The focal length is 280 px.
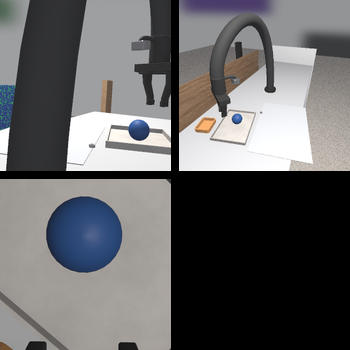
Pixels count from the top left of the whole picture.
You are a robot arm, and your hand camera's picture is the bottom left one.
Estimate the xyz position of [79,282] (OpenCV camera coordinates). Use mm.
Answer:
(-5, 15, 248)

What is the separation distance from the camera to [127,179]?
235 mm

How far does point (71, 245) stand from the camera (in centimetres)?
18.8

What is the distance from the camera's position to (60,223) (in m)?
0.191

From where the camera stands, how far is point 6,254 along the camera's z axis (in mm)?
245

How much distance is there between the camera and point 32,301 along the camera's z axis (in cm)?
25.1

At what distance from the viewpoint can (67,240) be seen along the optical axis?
0.188 meters

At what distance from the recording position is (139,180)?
23.5 centimetres

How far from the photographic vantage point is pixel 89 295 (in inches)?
9.83
